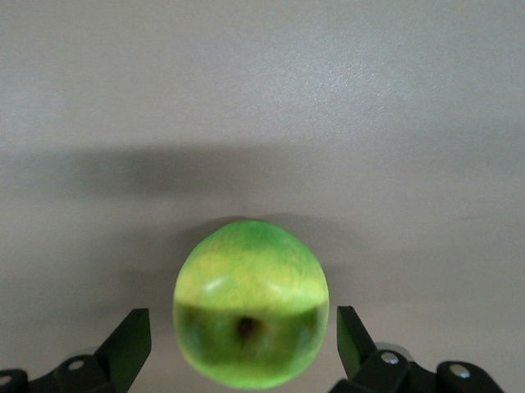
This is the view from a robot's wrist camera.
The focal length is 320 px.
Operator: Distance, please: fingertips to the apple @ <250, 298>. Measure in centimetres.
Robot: 3.2 centimetres away.
